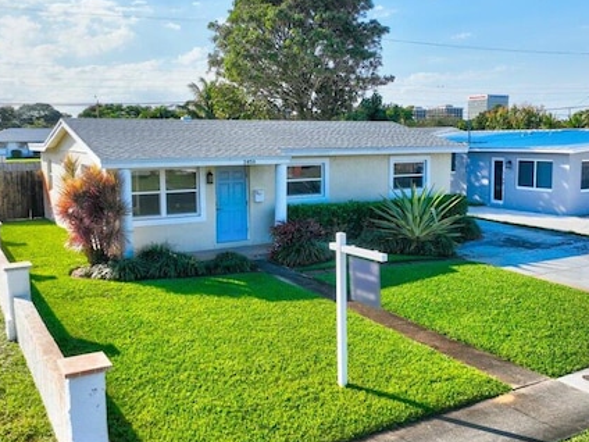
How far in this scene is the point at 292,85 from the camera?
35314 millimetres

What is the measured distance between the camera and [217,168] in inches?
570

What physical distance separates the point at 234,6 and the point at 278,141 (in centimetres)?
2462

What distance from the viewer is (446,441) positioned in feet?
17.2

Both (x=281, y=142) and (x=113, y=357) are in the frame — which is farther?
(x=281, y=142)

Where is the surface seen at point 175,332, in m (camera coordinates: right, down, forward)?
(-1.68, 1.59, 8.29)

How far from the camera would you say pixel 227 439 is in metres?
5.29

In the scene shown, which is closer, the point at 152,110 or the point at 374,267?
the point at 374,267

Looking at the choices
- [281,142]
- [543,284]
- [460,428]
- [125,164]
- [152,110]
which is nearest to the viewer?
[460,428]

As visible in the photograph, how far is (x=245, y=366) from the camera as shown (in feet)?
22.9

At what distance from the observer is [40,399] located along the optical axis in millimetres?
6251

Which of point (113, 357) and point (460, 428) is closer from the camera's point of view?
point (460, 428)

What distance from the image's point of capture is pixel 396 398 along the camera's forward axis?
6.09m

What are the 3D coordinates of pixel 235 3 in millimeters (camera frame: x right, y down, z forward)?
(-3854, -14316, 37274)

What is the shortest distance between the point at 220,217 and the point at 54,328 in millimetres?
6550

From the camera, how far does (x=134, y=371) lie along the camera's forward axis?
6.87 metres

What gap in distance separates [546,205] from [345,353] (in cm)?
1757

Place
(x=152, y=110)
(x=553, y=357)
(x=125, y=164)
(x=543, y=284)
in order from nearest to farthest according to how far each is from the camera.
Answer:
(x=553, y=357), (x=543, y=284), (x=125, y=164), (x=152, y=110)

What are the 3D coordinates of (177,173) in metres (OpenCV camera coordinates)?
(-2.84, -1.18, 14.04)

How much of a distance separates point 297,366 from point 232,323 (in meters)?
2.00

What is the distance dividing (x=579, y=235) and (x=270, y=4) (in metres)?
24.4

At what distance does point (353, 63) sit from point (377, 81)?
7.81 feet

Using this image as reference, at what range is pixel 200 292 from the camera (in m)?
10.7
